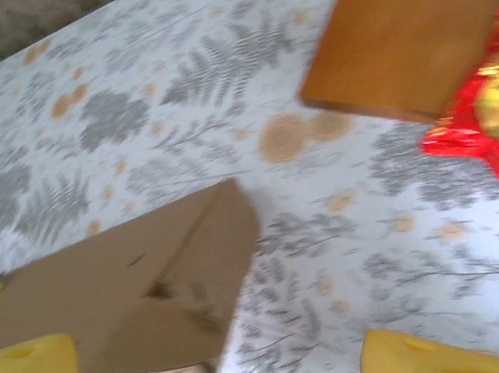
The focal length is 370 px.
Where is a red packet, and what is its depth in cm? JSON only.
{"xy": [458, 135], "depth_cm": 22.0}
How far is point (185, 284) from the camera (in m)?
0.167
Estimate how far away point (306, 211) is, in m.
0.290
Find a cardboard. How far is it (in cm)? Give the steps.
Pixel: (396, 52)
Edge pixels: (316, 54), (481, 54)
Span in the image = 481 − 316 = 165 px
Real span ≈ 11.3 cm
Depth = focal length × real span ÷ span in the image = 370 × 11.3 ÷ 165 = 25.3 cm
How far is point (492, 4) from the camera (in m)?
0.238
